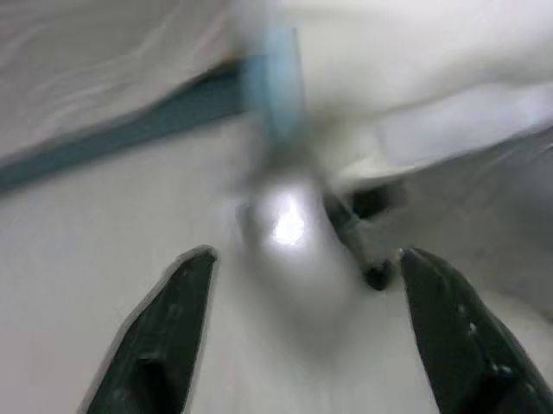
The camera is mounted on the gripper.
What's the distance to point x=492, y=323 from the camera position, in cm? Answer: 7.3 cm
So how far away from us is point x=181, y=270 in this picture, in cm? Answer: 9.0 cm
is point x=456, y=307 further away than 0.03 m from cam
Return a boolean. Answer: true
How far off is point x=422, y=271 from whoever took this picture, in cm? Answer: 9.0 cm
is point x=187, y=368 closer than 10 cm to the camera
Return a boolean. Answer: true
